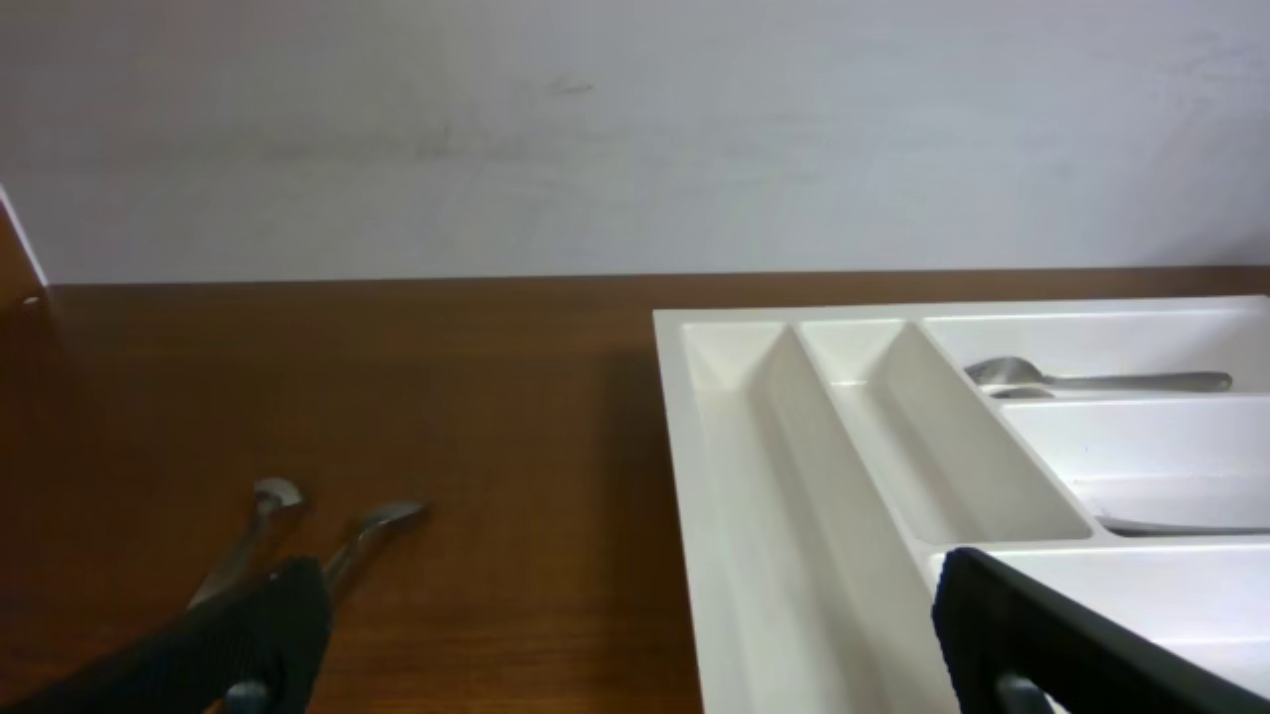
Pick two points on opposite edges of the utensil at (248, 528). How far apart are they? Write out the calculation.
Physical size ≈ 7.0 cm
Edge pixels: (196, 591), (289, 480)
Size in pixels = √((289 − 196)² + (591 − 480)²) = 145 px
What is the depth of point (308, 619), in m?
0.091
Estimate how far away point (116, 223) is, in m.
0.582
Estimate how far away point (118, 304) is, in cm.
57.3
